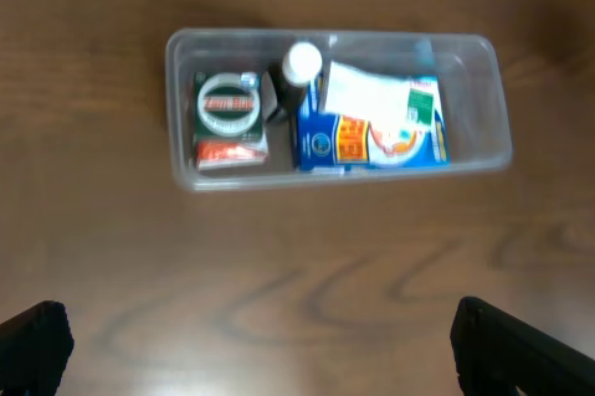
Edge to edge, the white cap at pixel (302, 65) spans 3.4 centimetres.
